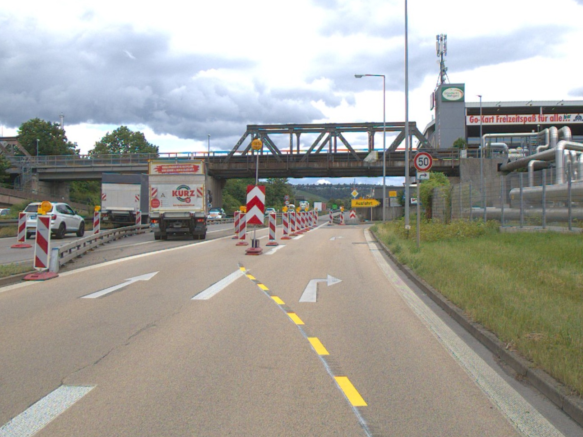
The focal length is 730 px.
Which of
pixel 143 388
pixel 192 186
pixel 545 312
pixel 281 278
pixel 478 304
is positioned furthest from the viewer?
pixel 192 186

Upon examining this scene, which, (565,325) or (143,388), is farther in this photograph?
(565,325)

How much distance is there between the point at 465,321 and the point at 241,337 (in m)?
3.10

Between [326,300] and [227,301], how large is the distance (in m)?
1.66

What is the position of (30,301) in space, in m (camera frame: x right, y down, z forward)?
(-4.19, 1.27, 11.92)

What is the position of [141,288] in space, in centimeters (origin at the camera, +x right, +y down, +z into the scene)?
(-282, 126, 1383)

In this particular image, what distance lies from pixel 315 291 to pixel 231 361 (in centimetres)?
629

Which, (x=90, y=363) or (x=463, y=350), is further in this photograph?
(x=463, y=350)

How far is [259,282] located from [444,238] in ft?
52.3

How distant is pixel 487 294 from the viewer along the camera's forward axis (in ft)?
35.7

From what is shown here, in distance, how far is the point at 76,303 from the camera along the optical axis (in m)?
11.7

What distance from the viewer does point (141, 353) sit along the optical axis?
7753mm

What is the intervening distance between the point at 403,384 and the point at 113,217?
42.0m

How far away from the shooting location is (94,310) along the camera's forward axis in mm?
10881

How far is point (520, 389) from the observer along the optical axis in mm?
6232

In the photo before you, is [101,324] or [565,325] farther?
[101,324]

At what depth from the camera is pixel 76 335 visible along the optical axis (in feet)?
28.9

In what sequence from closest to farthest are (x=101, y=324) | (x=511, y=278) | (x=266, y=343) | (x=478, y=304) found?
(x=266, y=343) → (x=101, y=324) → (x=478, y=304) → (x=511, y=278)

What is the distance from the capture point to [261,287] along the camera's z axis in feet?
46.0

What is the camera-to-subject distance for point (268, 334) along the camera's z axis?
8908 mm

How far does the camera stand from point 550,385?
6231 millimetres

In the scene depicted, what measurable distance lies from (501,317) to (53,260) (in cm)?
1017

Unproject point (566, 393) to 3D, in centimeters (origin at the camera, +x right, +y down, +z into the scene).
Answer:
(218, 132, 571)
